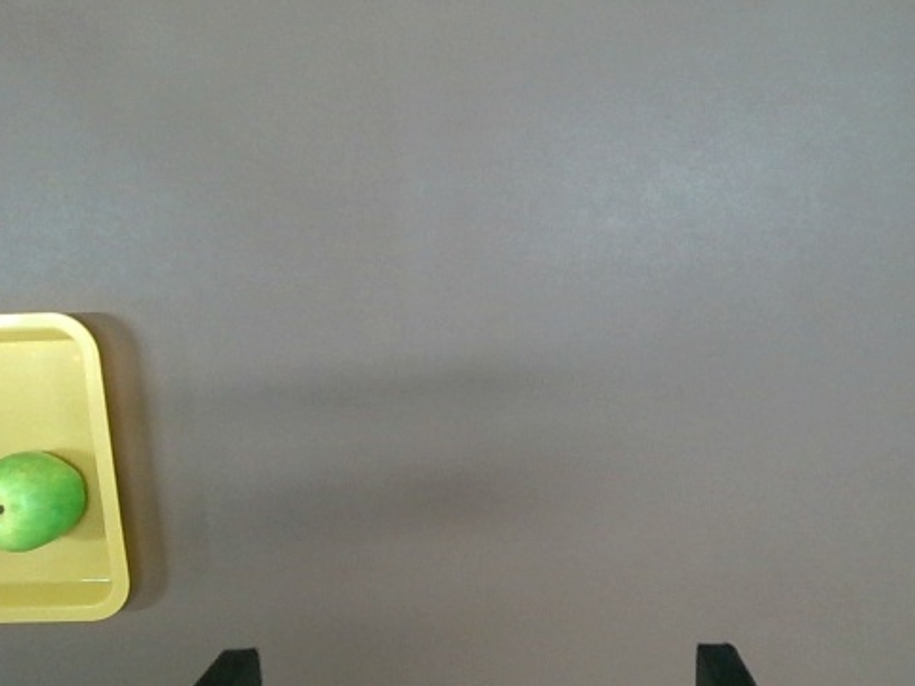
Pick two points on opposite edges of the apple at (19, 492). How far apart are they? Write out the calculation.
True size ~ 7.6 cm
Edges: (2, 458), (45, 543)
Size in pixels = sqrt((45 - 2)**2 + (543 - 458)**2) = 95 px
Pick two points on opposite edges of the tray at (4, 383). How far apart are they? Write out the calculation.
True size ~ 26.6 cm
Edges: (13, 316), (22, 620)
Size in pixels = sqrt((22 - 13)**2 + (620 - 316)**2) = 304 px
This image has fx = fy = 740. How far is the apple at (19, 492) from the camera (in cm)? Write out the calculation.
Depth = focal length * true size / size in pixels = 740 * 7.6 / 95 = 59.2 cm
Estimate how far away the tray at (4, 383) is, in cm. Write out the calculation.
Depth = focal length * true size / size in pixels = 740 * 26.6 / 304 = 64.8 cm
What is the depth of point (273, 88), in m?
0.58
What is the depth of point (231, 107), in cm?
58.0
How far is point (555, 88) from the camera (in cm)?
56.7
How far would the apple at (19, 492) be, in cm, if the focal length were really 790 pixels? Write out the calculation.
Depth = focal length * true size / size in pixels = 790 * 7.6 / 95 = 63.2 cm
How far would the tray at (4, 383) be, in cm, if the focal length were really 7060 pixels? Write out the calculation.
Depth = focal length * true size / size in pixels = 7060 * 26.6 / 304 = 617.8 cm
